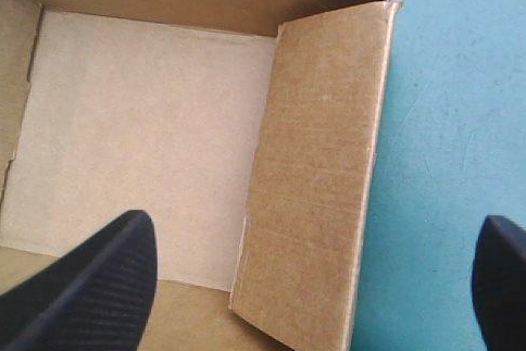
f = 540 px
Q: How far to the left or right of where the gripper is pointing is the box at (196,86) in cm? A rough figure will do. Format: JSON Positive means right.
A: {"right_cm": -8}
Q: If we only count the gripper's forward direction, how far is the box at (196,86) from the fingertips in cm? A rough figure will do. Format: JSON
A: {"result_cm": 26}
